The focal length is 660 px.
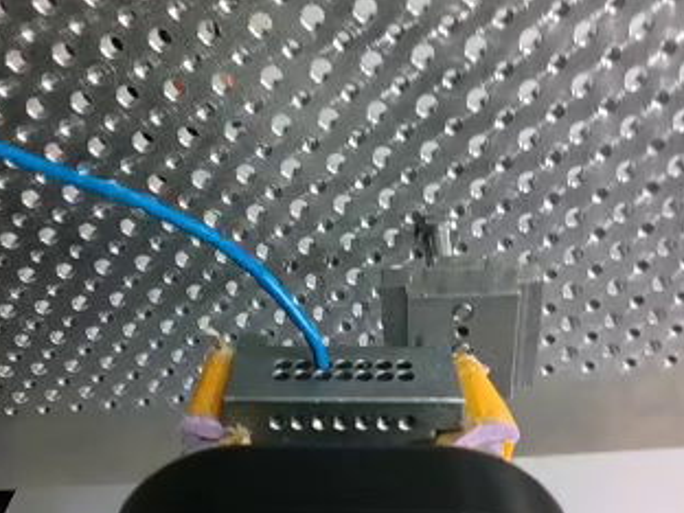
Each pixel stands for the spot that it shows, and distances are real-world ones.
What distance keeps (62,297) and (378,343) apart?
0.517 feet

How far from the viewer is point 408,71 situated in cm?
25.5

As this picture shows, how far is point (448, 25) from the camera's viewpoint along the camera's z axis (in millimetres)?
244

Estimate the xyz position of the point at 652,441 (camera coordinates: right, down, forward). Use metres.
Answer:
(0.166, 0.099, 0.353)

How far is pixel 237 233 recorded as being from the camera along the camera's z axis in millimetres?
298

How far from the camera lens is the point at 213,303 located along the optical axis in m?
0.321

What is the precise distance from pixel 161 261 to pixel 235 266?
0.035 m

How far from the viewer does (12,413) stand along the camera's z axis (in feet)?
1.231

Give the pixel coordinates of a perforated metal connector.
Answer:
(345, 389)

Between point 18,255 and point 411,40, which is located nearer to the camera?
point 411,40

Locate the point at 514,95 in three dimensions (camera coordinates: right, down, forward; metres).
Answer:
(0.066, -0.062, 0.257)

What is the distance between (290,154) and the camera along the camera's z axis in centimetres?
27.3

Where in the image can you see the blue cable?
(141,200)

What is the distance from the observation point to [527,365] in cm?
18.7

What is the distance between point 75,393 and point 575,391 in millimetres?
266

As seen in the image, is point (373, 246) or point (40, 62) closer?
point (40, 62)

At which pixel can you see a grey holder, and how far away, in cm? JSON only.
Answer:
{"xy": [461, 318], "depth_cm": 17.7}

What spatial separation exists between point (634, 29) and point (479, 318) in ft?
0.447

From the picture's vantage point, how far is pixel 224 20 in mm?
246

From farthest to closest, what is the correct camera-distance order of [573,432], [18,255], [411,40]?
[573,432] → [18,255] → [411,40]
